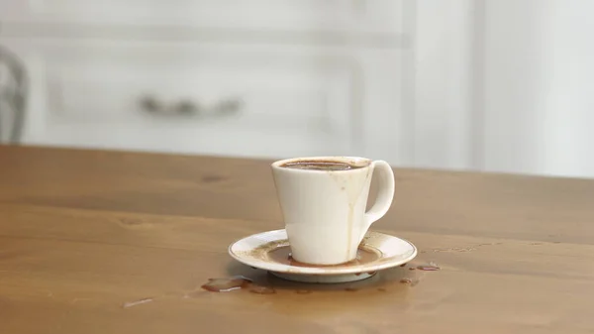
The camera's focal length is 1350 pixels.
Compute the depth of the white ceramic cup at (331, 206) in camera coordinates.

89.2 centimeters.

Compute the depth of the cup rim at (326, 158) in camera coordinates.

93.5 centimeters.

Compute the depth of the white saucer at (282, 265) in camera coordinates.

87.8 centimeters.

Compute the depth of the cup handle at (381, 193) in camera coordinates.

94.9 centimeters.

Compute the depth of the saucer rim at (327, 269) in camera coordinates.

87.0 centimeters.

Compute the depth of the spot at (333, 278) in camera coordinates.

88.3 centimeters.

